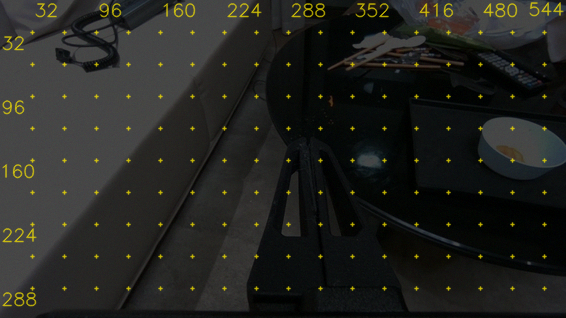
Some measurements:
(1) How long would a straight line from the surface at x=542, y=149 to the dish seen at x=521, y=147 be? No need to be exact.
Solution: 3 cm.
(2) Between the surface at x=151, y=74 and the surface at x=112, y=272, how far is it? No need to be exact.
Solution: 53 cm.
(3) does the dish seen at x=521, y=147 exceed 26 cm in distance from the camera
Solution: Yes.
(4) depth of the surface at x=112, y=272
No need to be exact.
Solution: 62 cm.
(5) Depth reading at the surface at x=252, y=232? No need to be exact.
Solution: 93 cm.
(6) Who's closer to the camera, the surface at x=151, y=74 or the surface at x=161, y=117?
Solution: The surface at x=161, y=117.
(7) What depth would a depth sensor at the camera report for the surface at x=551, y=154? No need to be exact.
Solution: 47 cm.
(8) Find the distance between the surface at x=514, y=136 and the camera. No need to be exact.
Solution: 51 cm.
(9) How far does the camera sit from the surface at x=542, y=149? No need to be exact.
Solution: 49 cm.
